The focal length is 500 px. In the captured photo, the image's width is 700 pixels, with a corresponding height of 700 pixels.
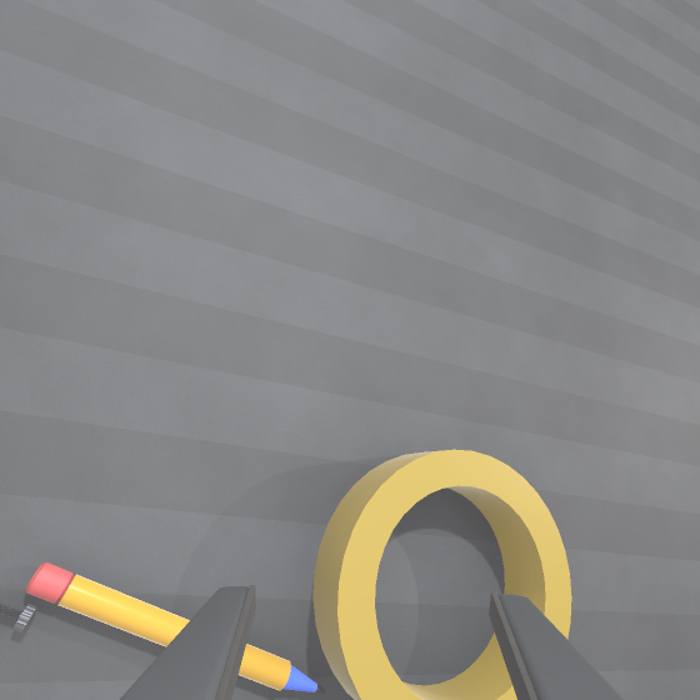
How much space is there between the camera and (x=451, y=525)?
0.710 feet

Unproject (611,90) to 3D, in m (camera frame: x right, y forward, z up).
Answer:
(0.180, 0.343, 0.178)

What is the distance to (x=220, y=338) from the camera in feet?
0.638

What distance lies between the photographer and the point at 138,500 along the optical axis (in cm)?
17.0

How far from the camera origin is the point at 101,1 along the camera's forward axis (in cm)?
20.6

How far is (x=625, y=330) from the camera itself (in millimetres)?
292

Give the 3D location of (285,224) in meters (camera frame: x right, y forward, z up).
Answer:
(-0.028, 0.217, 0.055)

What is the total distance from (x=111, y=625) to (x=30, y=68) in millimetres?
200

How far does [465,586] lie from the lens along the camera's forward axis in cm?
21.2

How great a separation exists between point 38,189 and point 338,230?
117 millimetres

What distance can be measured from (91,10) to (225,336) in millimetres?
145

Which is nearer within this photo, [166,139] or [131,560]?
[131,560]

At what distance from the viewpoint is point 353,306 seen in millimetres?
222

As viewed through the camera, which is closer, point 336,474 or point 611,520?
point 336,474

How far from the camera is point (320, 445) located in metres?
0.201

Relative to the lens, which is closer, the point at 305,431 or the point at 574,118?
the point at 305,431

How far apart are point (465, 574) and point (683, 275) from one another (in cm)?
24.9
